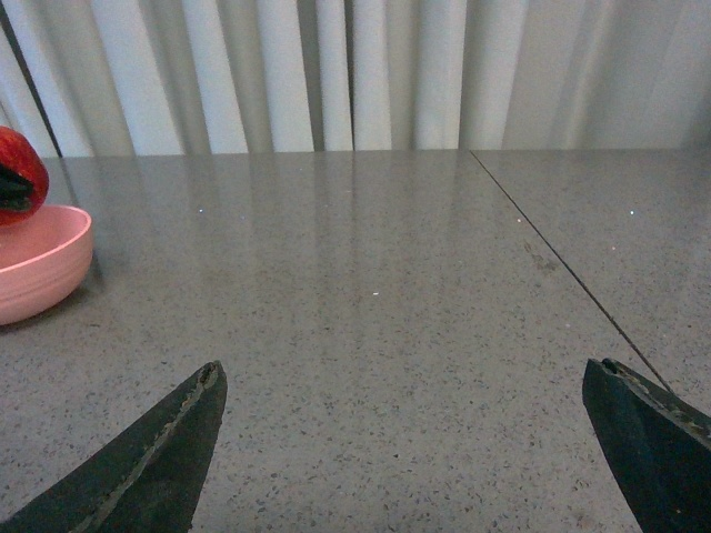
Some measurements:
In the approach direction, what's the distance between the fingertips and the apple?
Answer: 9.8 inches
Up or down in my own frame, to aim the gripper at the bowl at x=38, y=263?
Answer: down
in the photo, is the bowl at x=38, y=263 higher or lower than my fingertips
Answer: higher
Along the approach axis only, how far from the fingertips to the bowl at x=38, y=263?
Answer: 7.0 inches
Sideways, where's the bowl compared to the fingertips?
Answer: left by 8.7 inches
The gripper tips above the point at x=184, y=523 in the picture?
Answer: yes
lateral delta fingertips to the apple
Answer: left by 10.3 inches
